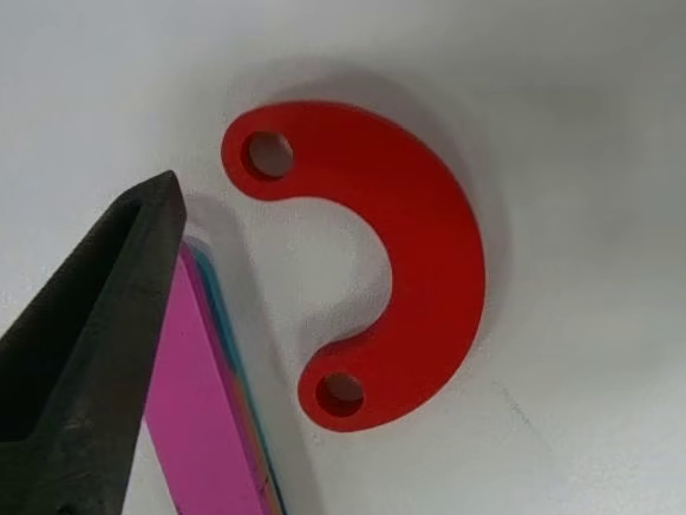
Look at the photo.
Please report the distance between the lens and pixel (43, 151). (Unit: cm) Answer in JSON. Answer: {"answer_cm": 16.3}
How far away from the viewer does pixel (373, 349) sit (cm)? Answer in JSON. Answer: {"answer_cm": 15.4}
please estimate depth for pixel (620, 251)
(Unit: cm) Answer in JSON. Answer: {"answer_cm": 14.3}
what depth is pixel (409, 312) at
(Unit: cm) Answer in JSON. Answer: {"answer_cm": 15.1}
